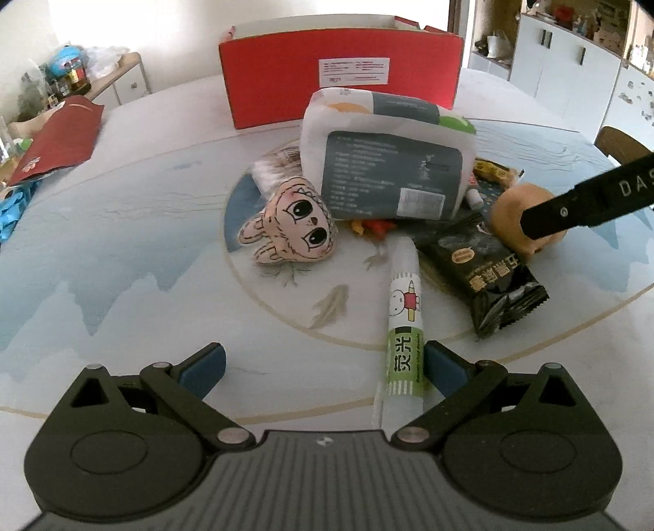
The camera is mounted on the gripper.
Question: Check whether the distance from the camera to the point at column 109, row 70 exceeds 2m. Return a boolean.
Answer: False

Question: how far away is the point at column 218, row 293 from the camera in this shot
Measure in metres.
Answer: The depth is 0.183m.

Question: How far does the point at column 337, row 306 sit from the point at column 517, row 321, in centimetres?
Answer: Approximately 11.3cm.

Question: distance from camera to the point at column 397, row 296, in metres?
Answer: It's roughly 0.157m from the lens.

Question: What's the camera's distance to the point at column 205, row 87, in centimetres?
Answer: The point at column 205, row 87 sits about 44.7cm away.

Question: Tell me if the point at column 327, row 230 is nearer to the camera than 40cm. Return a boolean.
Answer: True

